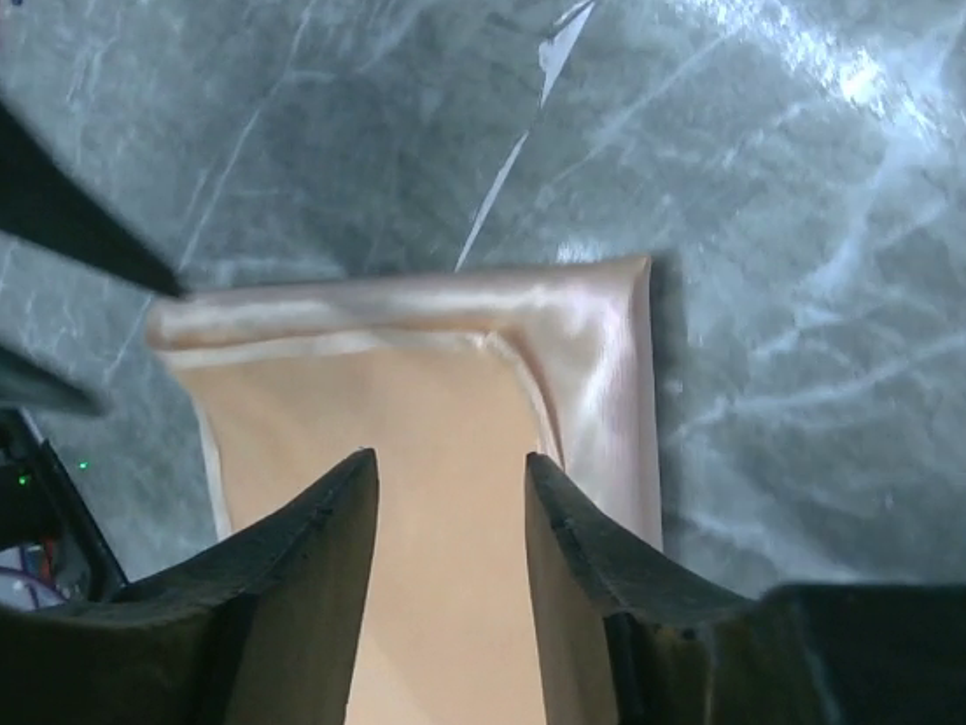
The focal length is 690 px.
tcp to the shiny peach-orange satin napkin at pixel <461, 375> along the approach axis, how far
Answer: Roughly 6.7cm ahead of the tips.
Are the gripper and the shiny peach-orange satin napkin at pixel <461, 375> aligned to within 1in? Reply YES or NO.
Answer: NO
